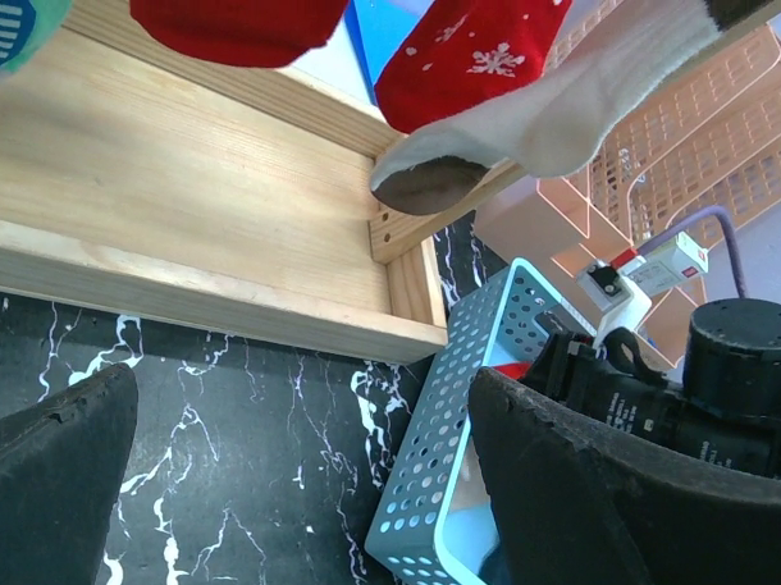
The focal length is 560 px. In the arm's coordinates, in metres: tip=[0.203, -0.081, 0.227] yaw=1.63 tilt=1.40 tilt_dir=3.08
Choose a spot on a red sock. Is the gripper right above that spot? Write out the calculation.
Red sock: at (469, 56)
Going straight down, the gripper lands at: (92, 495)
Error right in the picture ≈ 0.074 m
Error up in the picture ≈ 0.159 m
Picture right, in the arm's axes = (cos(yaw), sin(yaw)) = (cos(1.63), sin(1.63)) = (-0.059, 0.998)
Picture up, in the arm's axes = (-sin(yaw), cos(yaw)) = (-0.998, -0.059)
Move = error right × picture right + error up × picture up = 0.074 × (-0.059, 0.998) + 0.159 × (-0.998, -0.059) = (-0.163, 0.064) m
Target = tip + move = (0.203, -0.081) + (-0.163, 0.064) = (0.040, -0.017) m
Distance to move = √((-0.163)² + 0.064²) = 0.175 m
Lined up (within 0.02 m)? 0.175 ≥ 0.02, so no
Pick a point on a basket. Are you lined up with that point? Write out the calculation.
Basket: at (430, 543)
Going straight down, the gripper lands at: (92, 495)
Error right in the picture ≈ 0.178 m
Error up in the picture ≈ -0.024 m
Picture right, in the arm's axes = (cos(yaw), sin(yaw)) = (cos(1.63), sin(1.63)) = (-0.059, 0.998)
Picture up, in the arm's axes = (-sin(yaw), cos(yaw)) = (-0.998, -0.059)
Move = error right × picture right + error up × picture up = 0.178 × (-0.059, 0.998) + (-0.024) × (-0.998, -0.059) = (0.013, 0.179) m
Target = tip + move = (0.203, -0.081) + (0.013, 0.179) = (0.216, 0.098) m
Distance to move = √(0.013² + 0.179²) = 0.179 m
Lined up (within 0.02 m)? 0.179 ≥ 0.02, so no
